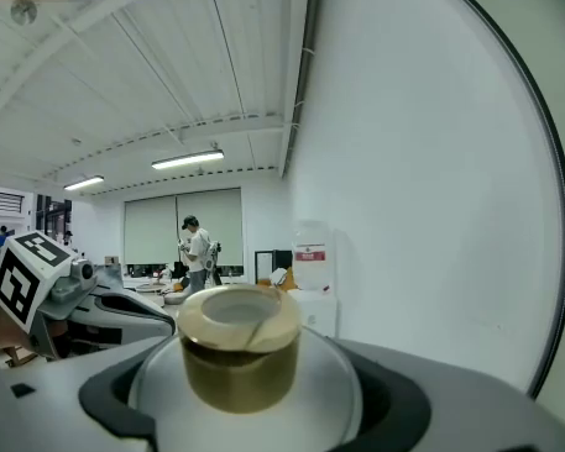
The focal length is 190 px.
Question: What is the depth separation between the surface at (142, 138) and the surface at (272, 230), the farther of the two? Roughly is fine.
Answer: Around 1.9 meters

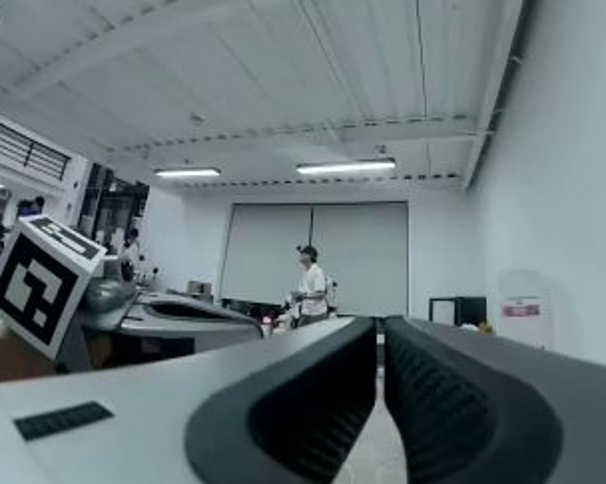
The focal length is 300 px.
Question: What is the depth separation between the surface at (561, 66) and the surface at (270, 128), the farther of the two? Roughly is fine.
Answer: Around 2.5 meters

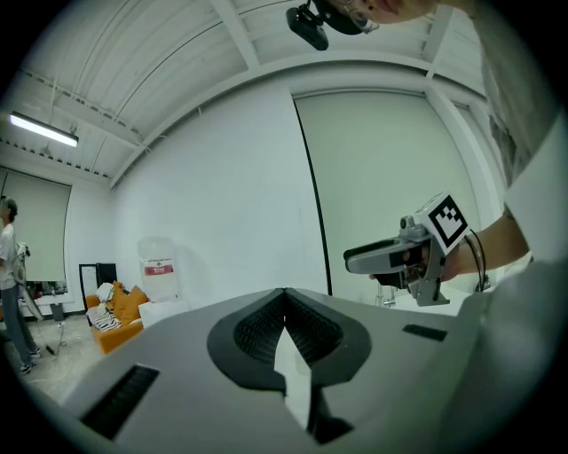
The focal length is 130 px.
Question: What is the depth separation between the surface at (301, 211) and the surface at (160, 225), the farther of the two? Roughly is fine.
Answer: Around 0.3 meters

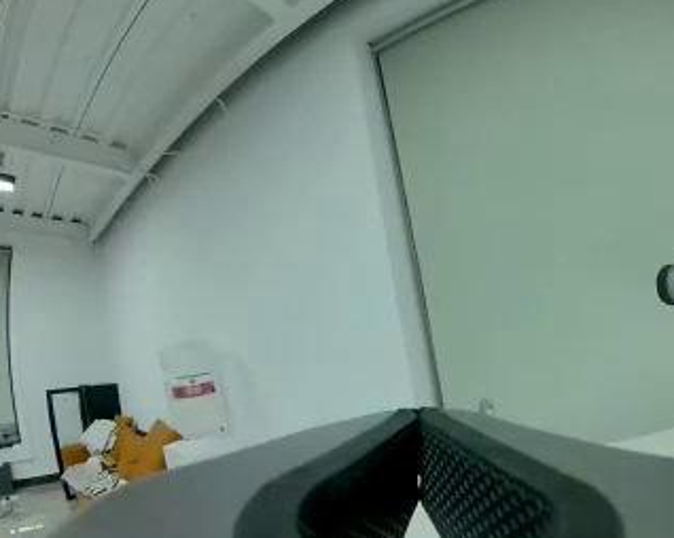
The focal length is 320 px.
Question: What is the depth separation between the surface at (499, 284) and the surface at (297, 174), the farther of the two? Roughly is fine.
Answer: Around 0.4 meters

